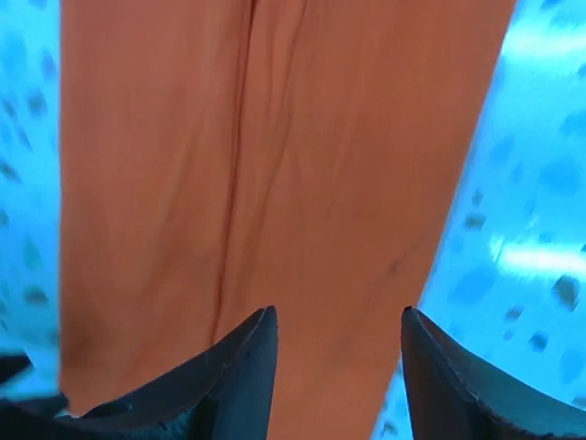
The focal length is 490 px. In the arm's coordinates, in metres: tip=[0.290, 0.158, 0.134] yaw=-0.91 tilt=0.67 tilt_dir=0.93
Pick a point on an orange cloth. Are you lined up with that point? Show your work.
Orange cloth: pixel (271, 112)
Where the gripper would land, going straight down: (385, 246)
Offset right in the picture ≈ -0.059 m
Offset up in the picture ≈ 0.067 m
Picture right, in the arm's axes = (cos(yaw), sin(yaw)) = (cos(-0.91), sin(-0.91)) = (0.614, -0.790)
Picture up, in the arm's axes = (-sin(yaw), cos(yaw)) = (0.790, 0.614)
Move = offset right * picture right + offset up * picture up = -0.059 * (0.614, -0.790) + 0.067 * (0.790, 0.614) = (0.017, 0.088) m
New position = tip + move = (0.290, 0.158) + (0.017, 0.088) = (0.307, 0.246) m
Length of the move = sqrt(0.017^2 + 0.088^2) = 0.090 m
Lined up (within 0.02 m)? 0.090 >= 0.02, so no
